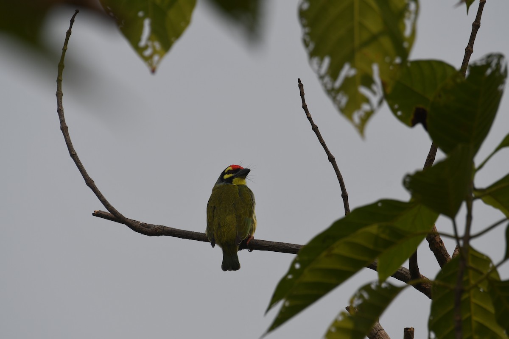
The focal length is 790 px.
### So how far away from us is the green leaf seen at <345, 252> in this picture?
1033 mm

